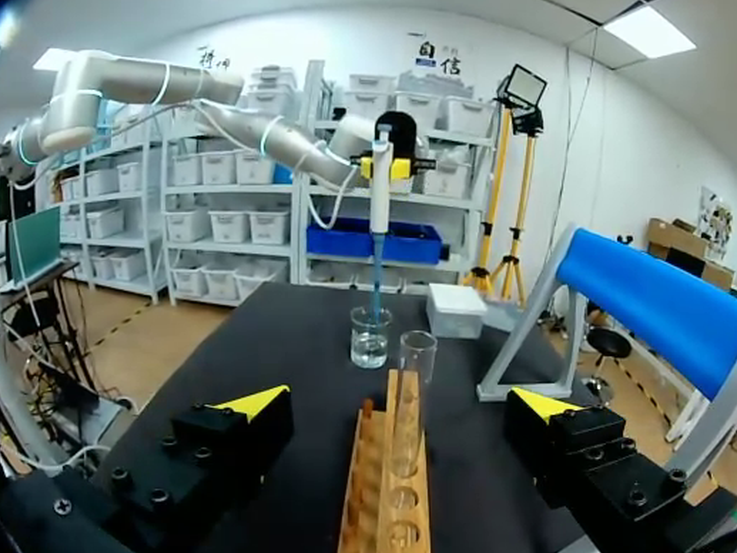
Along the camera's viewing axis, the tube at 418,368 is 158 millimeters out.
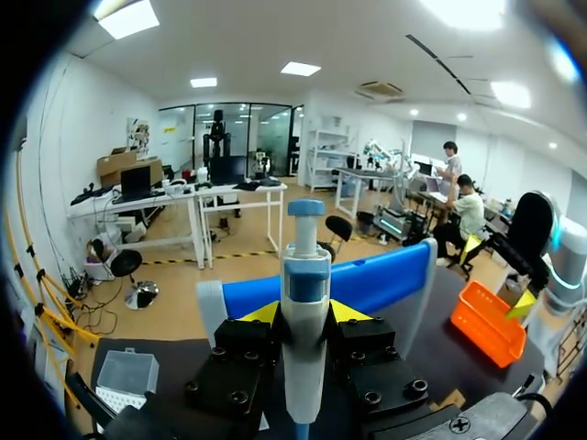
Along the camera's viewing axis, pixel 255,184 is 1615 millimeters out.
